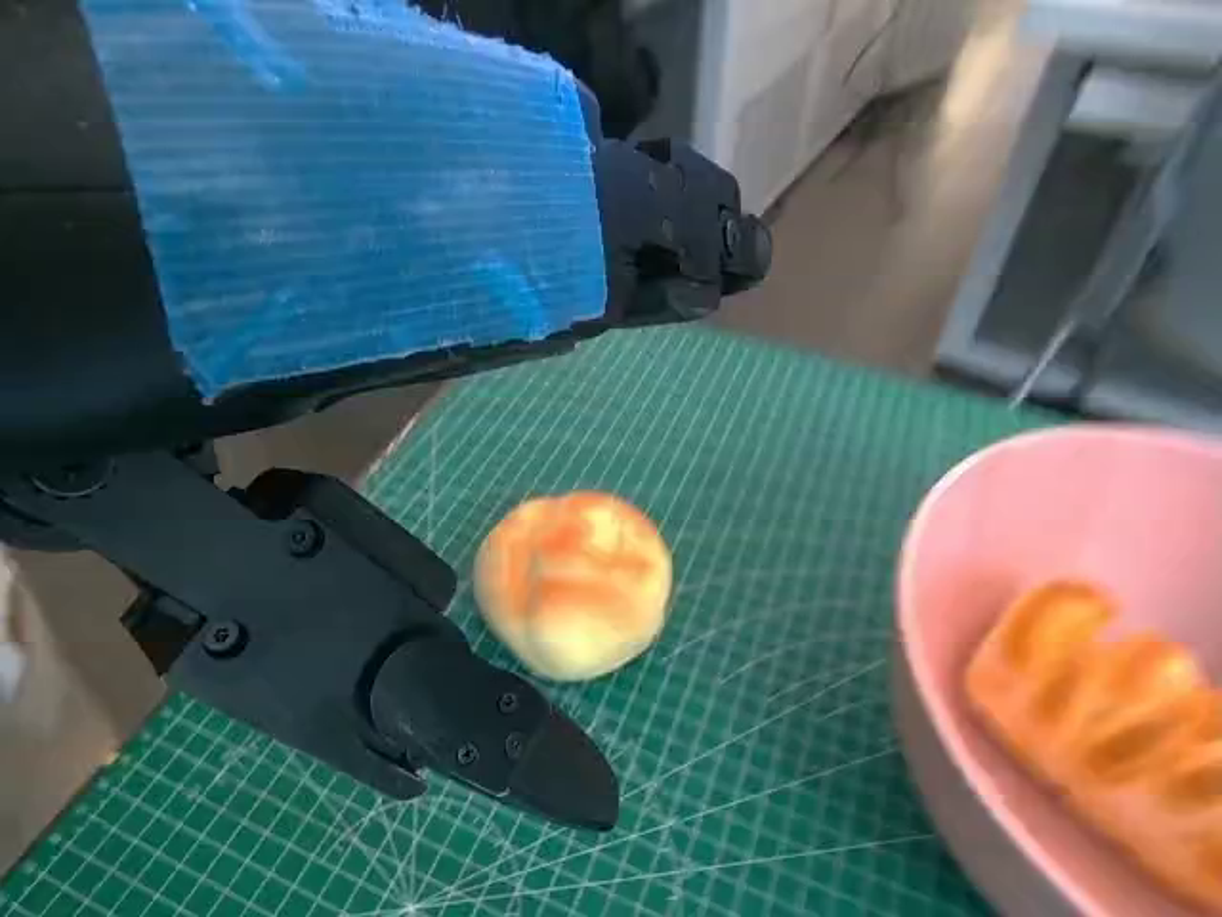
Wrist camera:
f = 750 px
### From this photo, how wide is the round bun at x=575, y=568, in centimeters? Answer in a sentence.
To grasp the round bun at x=575, y=568, the gripper must open about 7.5cm.

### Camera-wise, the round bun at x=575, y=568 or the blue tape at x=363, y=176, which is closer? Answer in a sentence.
For the round bun at x=575, y=568 versus the blue tape at x=363, y=176, closer to the camera is the blue tape.

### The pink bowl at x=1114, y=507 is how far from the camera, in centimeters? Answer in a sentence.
Relative to the camera, the pink bowl at x=1114, y=507 sits at a depth of 27.9cm.

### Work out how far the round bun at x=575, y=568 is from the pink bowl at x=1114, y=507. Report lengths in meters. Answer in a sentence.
The distance from the round bun at x=575, y=568 to the pink bowl at x=1114, y=507 is 0.204m.

